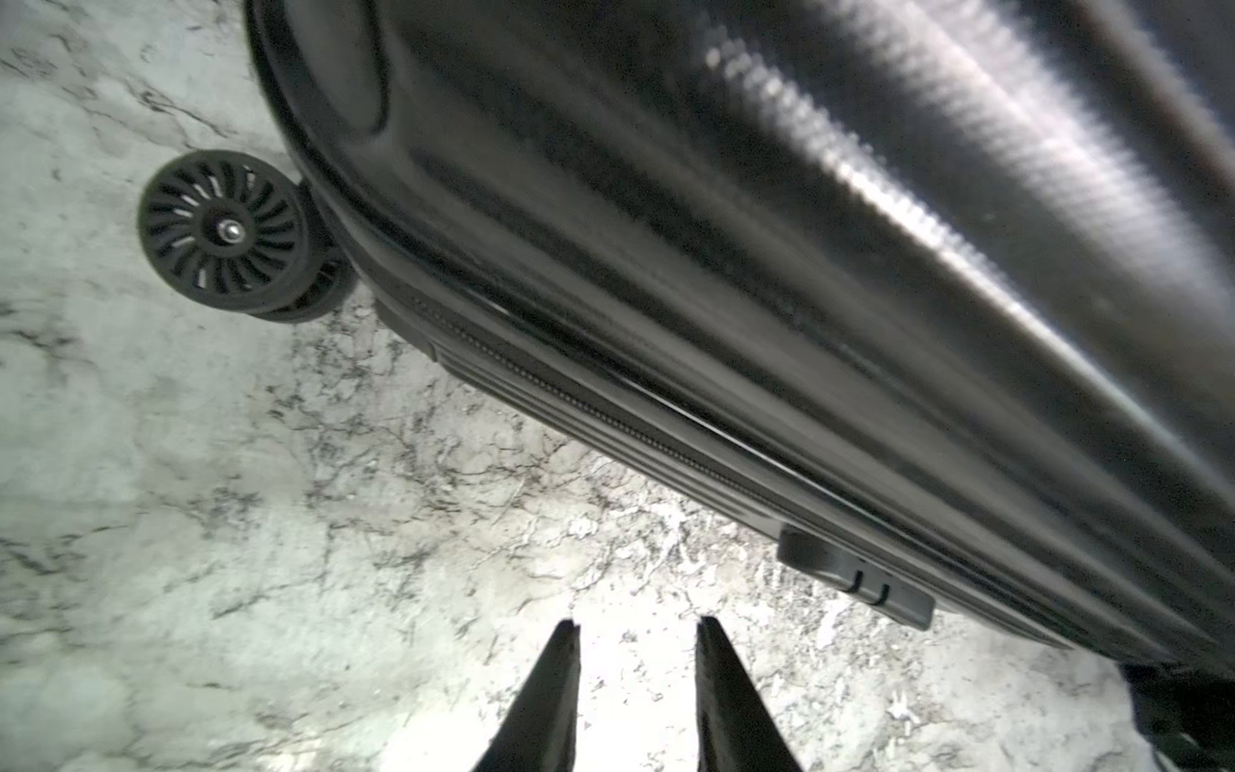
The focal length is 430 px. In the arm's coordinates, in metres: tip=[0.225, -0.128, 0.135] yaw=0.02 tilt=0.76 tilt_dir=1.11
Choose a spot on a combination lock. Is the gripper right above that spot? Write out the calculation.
Combination lock: at (855, 581)
Going straight down, the gripper lands at: (525, 551)
Offset right in the picture: about 0.111 m
Offset up in the picture: about -0.004 m
Picture right, in the arm's axes = (cos(yaw), sin(yaw)) = (cos(0.02), sin(0.02)) = (1.000, 0.020)
Picture up, in the arm's axes = (-sin(yaw), cos(yaw)) = (-0.020, 1.000)
Move = offset right * picture right + offset up * picture up = 0.111 * (1.000, 0.020) + (-0.004) * (-0.020, 1.000) = (0.111, -0.002) m
New position = tip + move = (0.225, -0.128) + (0.111, -0.002) = (0.336, -0.130) m
Distance to move = sqrt(0.111^2 + (-0.002)^2) = 0.111 m
Lined up (within 0.02 m)? 0.111 >= 0.02, so no
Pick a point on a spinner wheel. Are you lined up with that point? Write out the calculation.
Spinner wheel: at (224, 230)
Going straight down, the gripper lands at: (525, 551)
Offset right in the picture: about -0.115 m
Offset up in the picture: about 0.111 m
Picture right, in the arm's axes = (cos(yaw), sin(yaw)) = (cos(0.02), sin(0.02)) = (1.000, 0.020)
Picture up, in the arm's axes = (-sin(yaw), cos(yaw)) = (-0.020, 1.000)
Move = offset right * picture right + offset up * picture up = -0.115 * (1.000, 0.020) + 0.111 * (-0.020, 1.000) = (-0.117, 0.109) m
New position = tip + move = (0.225, -0.128) + (-0.117, 0.109) = (0.108, -0.019) m
Distance to move = sqrt((-0.117)^2 + 0.109^2) = 0.160 m
Lined up (within 0.02 m)? 0.160 >= 0.02, so no
